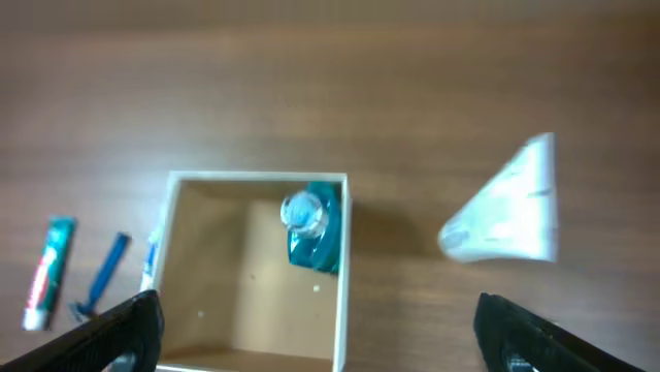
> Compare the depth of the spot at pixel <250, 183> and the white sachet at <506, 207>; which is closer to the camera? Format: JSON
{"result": "white sachet at <506, 207>"}
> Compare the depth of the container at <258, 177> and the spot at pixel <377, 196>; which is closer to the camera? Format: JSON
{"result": "container at <258, 177>"}
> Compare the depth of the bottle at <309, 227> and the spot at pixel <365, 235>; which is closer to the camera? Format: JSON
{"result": "bottle at <309, 227>"}
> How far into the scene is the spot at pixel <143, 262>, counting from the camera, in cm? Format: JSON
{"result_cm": 43.7}
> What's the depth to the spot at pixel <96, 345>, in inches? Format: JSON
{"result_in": 2.6}
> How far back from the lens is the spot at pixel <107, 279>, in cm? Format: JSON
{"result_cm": 43.4}
